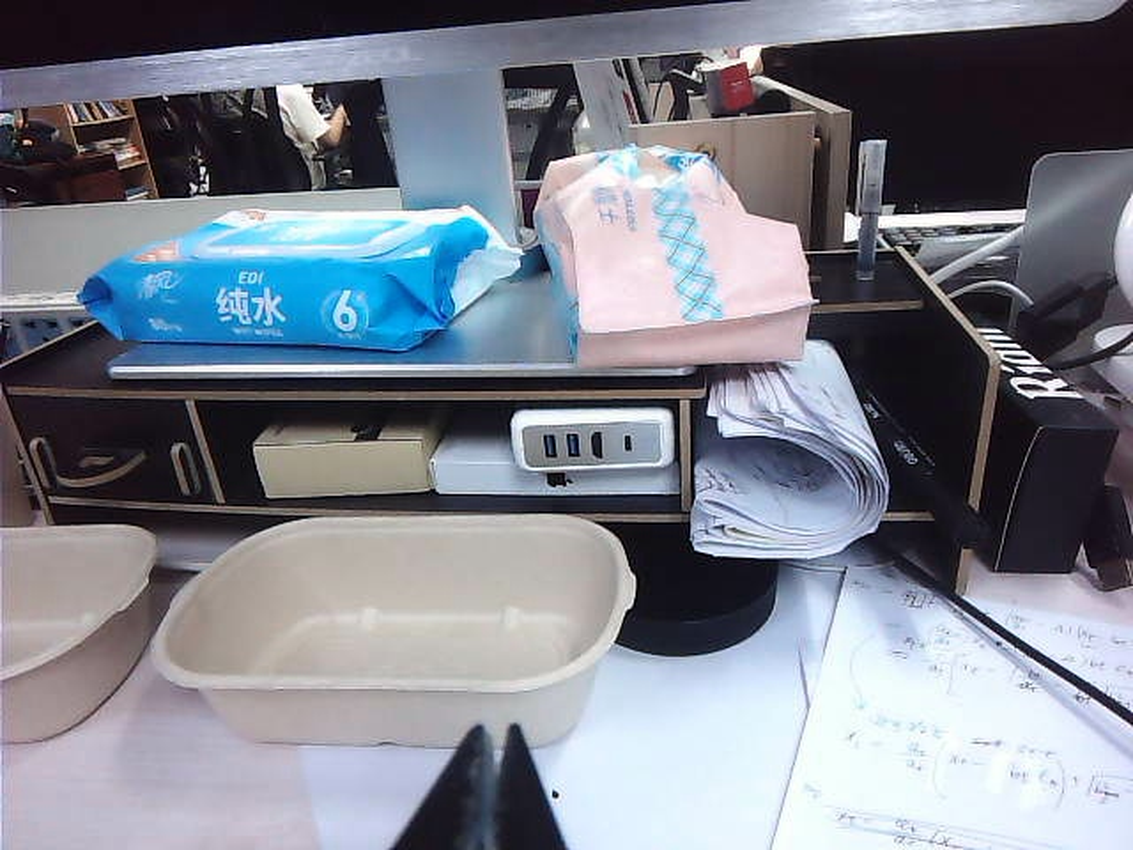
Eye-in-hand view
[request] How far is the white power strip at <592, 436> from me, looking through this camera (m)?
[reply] 0.380
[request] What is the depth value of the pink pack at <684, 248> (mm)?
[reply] 350
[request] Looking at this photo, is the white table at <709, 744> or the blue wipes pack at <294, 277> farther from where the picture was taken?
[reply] blue wipes pack
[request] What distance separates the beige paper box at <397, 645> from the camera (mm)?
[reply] 376
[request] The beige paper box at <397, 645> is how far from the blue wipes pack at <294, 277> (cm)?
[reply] 18.4
